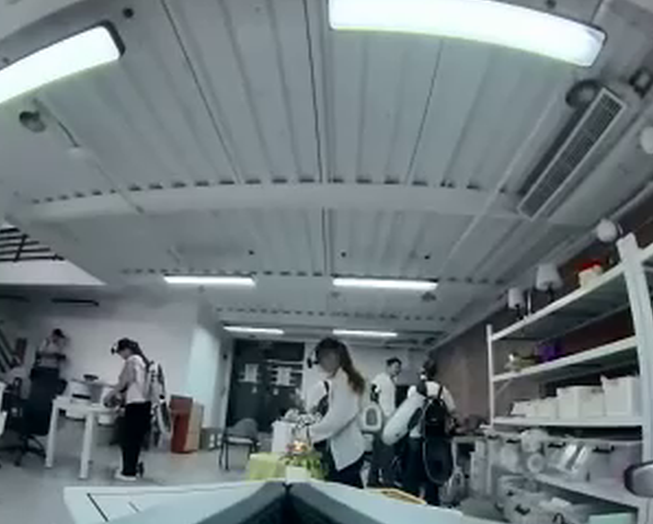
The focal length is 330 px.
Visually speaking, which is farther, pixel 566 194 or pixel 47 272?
pixel 47 272

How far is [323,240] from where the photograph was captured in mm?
3949

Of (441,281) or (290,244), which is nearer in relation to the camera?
(290,244)

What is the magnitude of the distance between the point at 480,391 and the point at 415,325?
154.5 centimetres

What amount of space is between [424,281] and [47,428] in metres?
4.84

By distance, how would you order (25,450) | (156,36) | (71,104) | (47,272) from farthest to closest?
(47,272)
(25,450)
(71,104)
(156,36)

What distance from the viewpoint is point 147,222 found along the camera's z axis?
362.9 cm

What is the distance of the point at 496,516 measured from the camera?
2.28 metres

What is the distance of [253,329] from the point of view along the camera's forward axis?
527.8 centimetres

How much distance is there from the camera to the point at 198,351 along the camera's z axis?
15.951ft

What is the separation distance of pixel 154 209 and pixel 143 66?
1452 mm

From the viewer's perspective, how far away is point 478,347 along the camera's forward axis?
5313 millimetres

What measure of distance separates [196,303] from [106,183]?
2.55 metres

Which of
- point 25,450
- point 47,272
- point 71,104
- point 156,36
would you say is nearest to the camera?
point 156,36

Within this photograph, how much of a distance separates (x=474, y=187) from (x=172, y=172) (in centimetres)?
273.6

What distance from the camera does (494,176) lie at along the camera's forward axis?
279.0 centimetres

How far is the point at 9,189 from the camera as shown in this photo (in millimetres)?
2801

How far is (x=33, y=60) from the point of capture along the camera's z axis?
4.202 ft

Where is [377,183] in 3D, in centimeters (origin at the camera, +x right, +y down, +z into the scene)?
(46.0, -70.6, 298.2)

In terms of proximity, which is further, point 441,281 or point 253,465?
point 441,281

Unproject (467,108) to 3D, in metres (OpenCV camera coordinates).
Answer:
(0.978, -1.073, 2.201)

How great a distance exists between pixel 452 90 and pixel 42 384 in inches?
192.93

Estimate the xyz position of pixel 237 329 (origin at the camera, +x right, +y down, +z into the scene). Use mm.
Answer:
(-1493, 1130, 5350)
